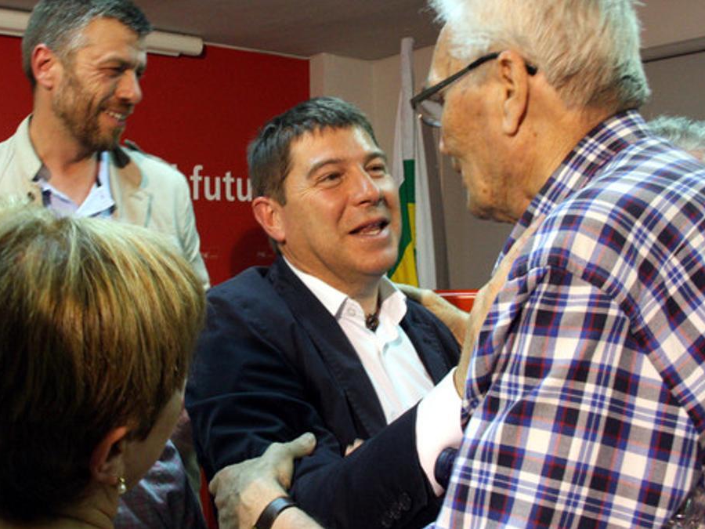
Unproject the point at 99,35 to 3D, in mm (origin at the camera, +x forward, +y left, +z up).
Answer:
(2498, 670, 604)

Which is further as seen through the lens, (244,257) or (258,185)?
(244,257)

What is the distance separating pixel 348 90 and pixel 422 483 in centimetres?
547

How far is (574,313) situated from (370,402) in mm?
960

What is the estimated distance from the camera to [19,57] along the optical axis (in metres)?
5.10

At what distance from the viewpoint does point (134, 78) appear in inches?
102

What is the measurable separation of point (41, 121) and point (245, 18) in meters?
3.09

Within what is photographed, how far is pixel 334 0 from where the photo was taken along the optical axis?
5003 millimetres

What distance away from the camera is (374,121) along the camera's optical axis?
6741 mm

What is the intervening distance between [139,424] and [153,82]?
4877mm

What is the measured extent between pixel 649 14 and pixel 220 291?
404 centimetres

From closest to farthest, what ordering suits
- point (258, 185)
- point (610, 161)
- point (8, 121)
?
point (610, 161), point (258, 185), point (8, 121)

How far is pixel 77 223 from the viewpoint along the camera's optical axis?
1053mm

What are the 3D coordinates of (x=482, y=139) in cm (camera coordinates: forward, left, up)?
(118, -16, 16)

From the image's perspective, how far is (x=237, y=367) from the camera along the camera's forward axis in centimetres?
178

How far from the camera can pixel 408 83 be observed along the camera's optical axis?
5.05 m

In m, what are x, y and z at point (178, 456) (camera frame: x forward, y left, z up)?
(1.51, 0.28, -0.31)

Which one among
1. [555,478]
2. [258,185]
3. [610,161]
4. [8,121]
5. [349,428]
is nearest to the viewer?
[555,478]

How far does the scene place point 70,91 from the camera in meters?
2.45

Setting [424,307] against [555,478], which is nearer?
[555,478]

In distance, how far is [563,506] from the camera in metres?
0.89

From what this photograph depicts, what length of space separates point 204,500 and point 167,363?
1620 millimetres

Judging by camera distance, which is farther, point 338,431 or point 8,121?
point 8,121
